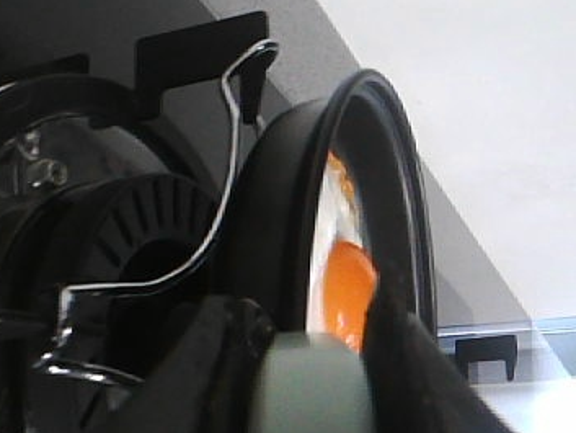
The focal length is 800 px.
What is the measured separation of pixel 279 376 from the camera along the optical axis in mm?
106

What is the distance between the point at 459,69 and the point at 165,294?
397 millimetres

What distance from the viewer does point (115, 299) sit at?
0.715ft

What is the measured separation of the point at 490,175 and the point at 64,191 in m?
0.561

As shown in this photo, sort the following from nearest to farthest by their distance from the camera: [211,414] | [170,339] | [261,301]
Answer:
[211,414], [261,301], [170,339]

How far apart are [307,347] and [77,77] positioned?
0.563ft

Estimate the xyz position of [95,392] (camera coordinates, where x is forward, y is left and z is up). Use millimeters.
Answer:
(220, 52, -47)

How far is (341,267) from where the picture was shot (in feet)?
0.867

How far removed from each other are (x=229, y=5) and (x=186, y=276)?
0.677ft

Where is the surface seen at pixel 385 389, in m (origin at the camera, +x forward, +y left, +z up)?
(0.106, -0.013, -0.023)

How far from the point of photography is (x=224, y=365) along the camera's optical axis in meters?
0.104

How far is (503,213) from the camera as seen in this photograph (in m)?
0.819

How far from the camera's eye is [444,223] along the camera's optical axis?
795 mm

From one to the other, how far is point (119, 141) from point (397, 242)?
128 millimetres

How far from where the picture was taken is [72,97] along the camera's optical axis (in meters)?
0.253

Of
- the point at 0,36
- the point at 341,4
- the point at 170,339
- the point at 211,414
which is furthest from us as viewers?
the point at 341,4

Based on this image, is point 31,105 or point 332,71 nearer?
point 31,105

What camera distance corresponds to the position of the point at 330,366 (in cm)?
10.8

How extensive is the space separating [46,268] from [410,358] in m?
0.138

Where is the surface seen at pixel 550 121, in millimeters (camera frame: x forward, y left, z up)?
(638, -212, 76)

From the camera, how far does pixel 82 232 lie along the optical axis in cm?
21.7
